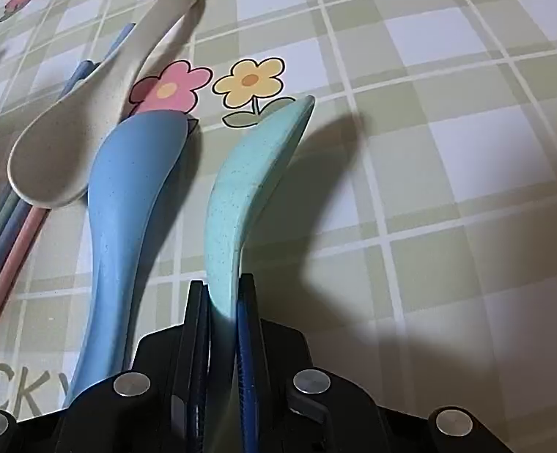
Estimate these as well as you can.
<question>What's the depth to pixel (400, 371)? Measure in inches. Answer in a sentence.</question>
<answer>The camera is 4.4 in from pixel (400, 371).</answer>
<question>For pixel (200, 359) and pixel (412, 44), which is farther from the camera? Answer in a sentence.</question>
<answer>That would be pixel (412, 44).</answer>
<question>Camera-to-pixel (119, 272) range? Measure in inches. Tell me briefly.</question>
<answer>5.5 in or so.</answer>
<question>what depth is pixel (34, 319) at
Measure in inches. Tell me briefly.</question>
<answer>Around 5.8 in.</answer>
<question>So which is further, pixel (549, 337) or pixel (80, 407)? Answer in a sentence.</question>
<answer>Pixel (549, 337) lies farther out.</answer>
